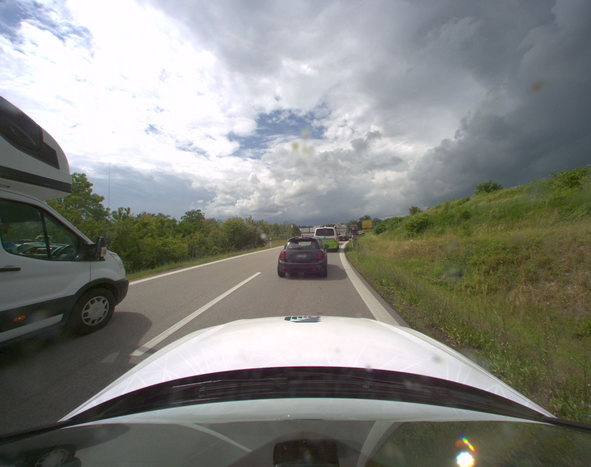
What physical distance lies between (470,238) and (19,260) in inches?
519

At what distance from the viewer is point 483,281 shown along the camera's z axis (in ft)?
22.4

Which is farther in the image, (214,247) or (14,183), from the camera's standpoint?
(214,247)

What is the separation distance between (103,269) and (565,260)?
10.1 metres

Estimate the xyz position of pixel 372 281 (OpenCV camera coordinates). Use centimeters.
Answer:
(227, 153, 690)

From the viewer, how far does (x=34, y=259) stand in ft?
9.11

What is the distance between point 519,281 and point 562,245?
1.59 metres

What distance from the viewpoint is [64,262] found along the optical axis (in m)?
3.13

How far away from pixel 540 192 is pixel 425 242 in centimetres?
1079

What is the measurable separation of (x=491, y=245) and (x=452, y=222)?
13.4 metres

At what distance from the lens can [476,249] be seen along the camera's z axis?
855 cm

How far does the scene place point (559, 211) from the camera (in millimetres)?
11994

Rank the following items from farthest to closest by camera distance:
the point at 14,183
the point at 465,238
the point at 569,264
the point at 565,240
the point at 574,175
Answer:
the point at 574,175, the point at 465,238, the point at 565,240, the point at 569,264, the point at 14,183

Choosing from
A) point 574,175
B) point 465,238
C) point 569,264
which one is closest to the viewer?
point 569,264

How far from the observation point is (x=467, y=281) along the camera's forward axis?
6.70 meters

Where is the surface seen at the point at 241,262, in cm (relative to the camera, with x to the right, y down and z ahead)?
(-319, 163, 1208)

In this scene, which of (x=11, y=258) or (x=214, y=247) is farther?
(x=214, y=247)

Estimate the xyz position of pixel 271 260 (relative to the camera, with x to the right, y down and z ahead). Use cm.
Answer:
(-157, 159, 1242)

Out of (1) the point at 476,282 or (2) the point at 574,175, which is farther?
(2) the point at 574,175

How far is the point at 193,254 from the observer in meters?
20.8

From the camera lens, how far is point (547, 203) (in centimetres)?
1326

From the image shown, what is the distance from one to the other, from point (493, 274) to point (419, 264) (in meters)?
3.28

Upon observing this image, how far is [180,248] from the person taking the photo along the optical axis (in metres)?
19.3
